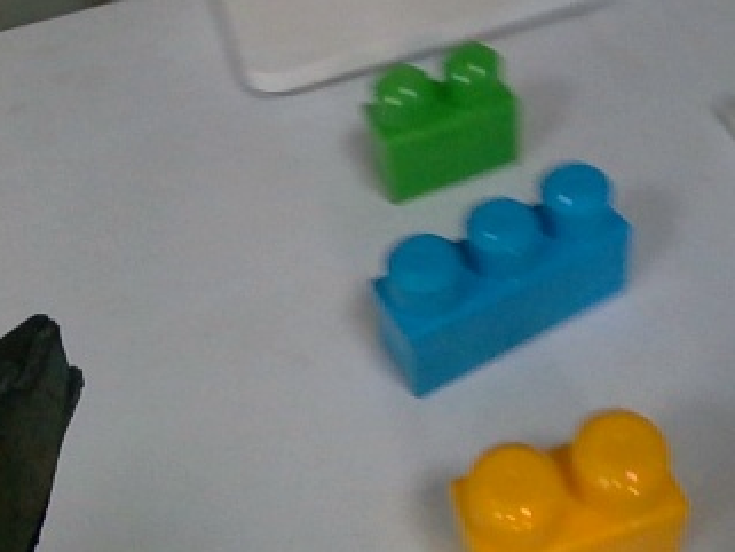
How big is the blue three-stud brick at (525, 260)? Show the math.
Real size ≈ 9.7 cm
Opposite edges: (381, 333), (619, 214)
Size in the image = √((619 - 381)² + (333 - 214)²) = 266 px
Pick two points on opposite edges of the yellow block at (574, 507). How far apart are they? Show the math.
Real size ≈ 6.0 cm
Opposite edges: (466, 544), (672, 475)
Size in the image = √((672 - 466)² + (544 - 475)²) = 217 px
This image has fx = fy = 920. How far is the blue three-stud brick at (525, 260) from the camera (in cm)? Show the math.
Distance = focal length × real size / size in the image = 920 × 9.7 / 266 = 33.5 cm
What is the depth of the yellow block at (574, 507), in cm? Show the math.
Distance = focal length × real size / size in the image = 920 × 6.0 / 217 = 25.4 cm
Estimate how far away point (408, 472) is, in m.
0.316
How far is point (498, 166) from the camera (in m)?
0.417
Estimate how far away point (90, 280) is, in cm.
40.8
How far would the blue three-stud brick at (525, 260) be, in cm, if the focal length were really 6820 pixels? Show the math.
Distance = focal length × real size / size in the image = 6820 × 9.7 / 266 = 248.7 cm
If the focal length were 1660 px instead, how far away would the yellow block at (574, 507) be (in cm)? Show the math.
Distance = focal length × real size / size in the image = 1660 × 6.0 / 217 = 45.9 cm
